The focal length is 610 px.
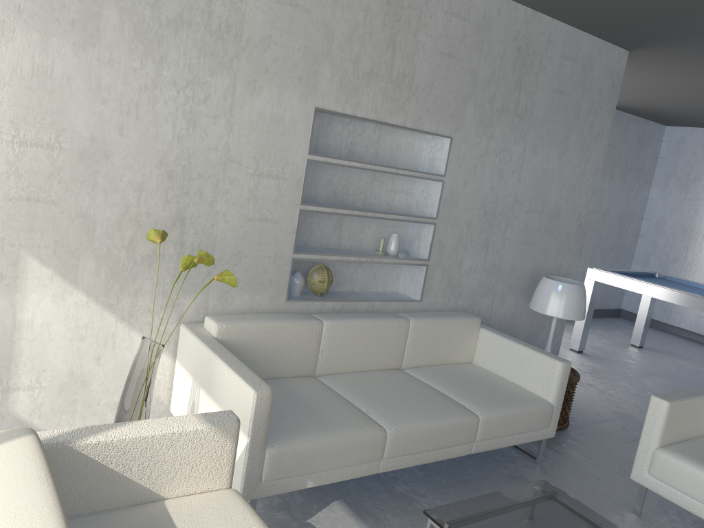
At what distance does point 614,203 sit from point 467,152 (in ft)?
14.9

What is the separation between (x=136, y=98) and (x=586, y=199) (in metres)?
3.18

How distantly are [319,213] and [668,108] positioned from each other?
4760 mm

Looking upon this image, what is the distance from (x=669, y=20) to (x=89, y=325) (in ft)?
11.2

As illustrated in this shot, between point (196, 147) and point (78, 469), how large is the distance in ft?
4.88

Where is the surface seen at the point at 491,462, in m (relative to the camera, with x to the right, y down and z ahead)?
(0.74, 1.06, 3.26)

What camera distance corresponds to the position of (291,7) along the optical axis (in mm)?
2791

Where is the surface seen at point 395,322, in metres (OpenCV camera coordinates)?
(0.24, 0.32, 3.28)

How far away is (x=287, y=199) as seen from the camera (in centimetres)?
301

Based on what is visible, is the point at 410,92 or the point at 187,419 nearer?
the point at 187,419

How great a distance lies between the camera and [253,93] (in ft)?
9.13

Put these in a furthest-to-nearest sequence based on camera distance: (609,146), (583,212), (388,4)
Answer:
(609,146) > (583,212) > (388,4)

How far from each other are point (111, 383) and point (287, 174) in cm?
126

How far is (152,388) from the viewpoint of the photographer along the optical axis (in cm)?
234

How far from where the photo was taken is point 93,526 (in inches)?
64.7

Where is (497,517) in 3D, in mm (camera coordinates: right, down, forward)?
(567, 987, 2376)

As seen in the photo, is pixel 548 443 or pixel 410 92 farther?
pixel 548 443

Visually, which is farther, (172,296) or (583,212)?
(583,212)

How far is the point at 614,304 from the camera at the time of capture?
792 cm

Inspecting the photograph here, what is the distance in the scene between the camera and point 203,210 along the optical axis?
9.12 ft

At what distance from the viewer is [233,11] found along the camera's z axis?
2.65 m

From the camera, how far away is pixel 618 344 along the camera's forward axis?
6.50 m

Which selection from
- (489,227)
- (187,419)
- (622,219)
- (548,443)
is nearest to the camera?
(187,419)
